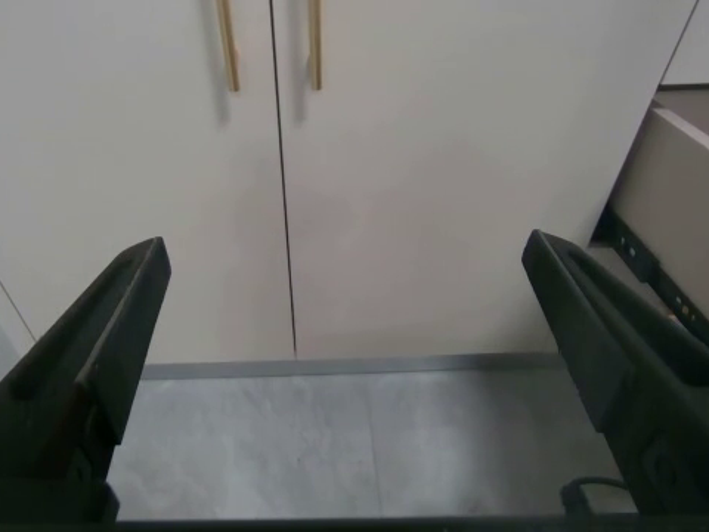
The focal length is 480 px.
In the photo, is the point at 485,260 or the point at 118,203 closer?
the point at 118,203

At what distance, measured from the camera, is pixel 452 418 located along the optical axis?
2.818 ft

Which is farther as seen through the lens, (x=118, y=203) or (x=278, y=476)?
(x=278, y=476)

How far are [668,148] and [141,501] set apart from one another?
0.855 m

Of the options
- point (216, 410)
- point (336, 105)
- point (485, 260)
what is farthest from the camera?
point (216, 410)

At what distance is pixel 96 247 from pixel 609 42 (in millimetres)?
638

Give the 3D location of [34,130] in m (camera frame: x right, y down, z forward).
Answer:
(-0.350, -0.149, 0.498)

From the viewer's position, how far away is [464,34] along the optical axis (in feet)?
1.611

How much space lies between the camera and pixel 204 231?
61.0cm

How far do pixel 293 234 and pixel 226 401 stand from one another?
39.8cm

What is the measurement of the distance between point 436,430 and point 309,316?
0.313 meters

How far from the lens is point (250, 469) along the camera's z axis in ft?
2.527

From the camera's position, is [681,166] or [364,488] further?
[364,488]

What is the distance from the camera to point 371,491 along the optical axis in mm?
759

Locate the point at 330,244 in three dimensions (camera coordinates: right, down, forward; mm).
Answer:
(-34, -29, 648)

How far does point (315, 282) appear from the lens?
0.691 metres

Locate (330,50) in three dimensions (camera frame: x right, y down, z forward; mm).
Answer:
(-25, -216, 486)

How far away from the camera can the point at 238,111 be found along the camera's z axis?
0.515 metres

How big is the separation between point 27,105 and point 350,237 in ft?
1.311

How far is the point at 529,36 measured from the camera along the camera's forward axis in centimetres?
49.9

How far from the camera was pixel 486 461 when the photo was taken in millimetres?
805

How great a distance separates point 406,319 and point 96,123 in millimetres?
505

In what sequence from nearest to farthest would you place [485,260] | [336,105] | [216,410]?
[336,105] → [485,260] → [216,410]
